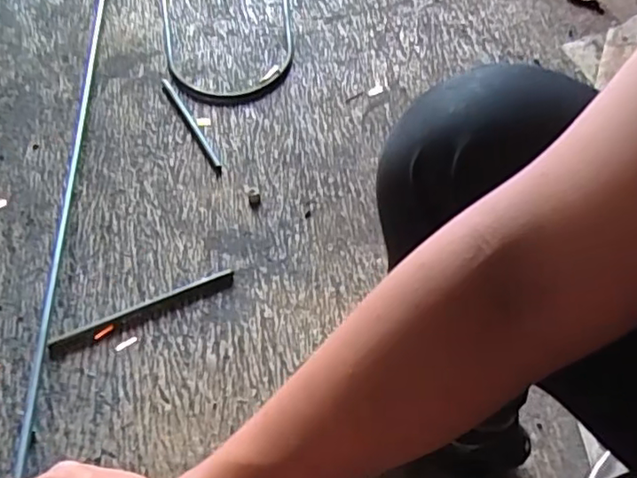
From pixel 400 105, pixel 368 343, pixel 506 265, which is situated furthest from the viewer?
pixel 400 105

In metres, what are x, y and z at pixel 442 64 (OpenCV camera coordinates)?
(0.225, -0.318, 1.075)

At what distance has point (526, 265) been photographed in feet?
0.81

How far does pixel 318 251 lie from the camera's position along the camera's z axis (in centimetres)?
84.3

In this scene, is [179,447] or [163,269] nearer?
[179,447]

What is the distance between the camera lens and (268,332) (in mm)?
769

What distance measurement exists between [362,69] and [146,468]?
74.7cm

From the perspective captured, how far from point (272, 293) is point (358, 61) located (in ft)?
1.67

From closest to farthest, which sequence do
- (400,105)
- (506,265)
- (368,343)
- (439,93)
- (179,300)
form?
1. (506,265)
2. (368,343)
3. (439,93)
4. (179,300)
5. (400,105)

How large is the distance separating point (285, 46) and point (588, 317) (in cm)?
96.3

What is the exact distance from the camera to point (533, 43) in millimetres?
1102

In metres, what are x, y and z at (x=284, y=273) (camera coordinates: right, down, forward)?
(-0.047, 0.048, 0.823)

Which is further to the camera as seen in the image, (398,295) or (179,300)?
(179,300)

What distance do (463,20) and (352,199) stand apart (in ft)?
1.66

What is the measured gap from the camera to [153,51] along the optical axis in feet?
3.67

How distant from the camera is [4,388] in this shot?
73.1 cm

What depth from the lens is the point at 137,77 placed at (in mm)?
1074

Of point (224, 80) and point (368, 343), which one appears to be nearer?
point (368, 343)

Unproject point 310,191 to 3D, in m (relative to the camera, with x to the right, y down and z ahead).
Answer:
(-0.012, -0.073, 0.906)

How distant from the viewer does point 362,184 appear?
91.2 centimetres

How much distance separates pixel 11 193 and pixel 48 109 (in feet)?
0.66

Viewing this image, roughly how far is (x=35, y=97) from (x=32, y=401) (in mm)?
589

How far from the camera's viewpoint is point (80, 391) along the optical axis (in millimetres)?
728
